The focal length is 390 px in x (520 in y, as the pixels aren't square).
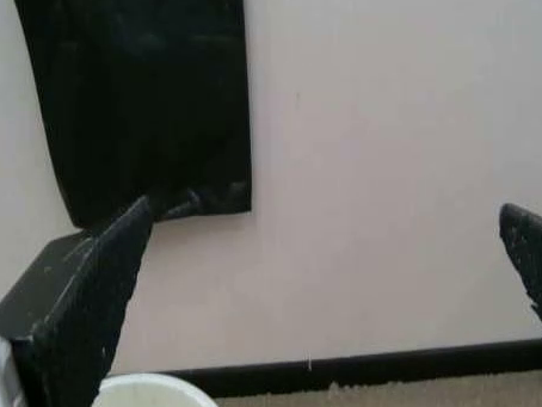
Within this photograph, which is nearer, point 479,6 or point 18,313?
point 18,313

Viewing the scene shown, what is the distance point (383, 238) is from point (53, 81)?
1.896 ft

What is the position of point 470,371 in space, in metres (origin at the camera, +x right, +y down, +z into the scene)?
(0.397, 0.250, 0.754)

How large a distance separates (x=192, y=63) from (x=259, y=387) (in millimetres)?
484

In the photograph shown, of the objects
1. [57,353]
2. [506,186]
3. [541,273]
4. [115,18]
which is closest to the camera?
[57,353]

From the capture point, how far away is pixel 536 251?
98 millimetres

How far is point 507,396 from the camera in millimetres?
711

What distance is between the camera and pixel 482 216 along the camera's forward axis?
683 mm

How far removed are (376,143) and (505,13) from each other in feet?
0.82

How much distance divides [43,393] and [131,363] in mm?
772

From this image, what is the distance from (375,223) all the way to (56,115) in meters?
0.54

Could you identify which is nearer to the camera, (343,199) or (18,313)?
(18,313)

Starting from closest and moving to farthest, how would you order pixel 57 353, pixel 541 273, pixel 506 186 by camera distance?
pixel 57 353 → pixel 541 273 → pixel 506 186

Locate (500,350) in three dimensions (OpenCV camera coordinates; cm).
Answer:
(45.4, 21.7, 74.9)

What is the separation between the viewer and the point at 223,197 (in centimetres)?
65.5

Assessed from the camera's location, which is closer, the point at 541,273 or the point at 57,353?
the point at 57,353

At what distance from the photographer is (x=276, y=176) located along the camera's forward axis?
0.67 m

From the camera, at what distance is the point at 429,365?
75.5 centimetres

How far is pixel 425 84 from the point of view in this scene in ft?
2.06

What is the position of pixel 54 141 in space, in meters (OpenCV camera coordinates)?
(-0.345, -0.075, 0.618)

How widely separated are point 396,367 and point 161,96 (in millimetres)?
577

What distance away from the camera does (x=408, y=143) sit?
65.2 cm

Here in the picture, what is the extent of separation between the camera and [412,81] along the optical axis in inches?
24.62
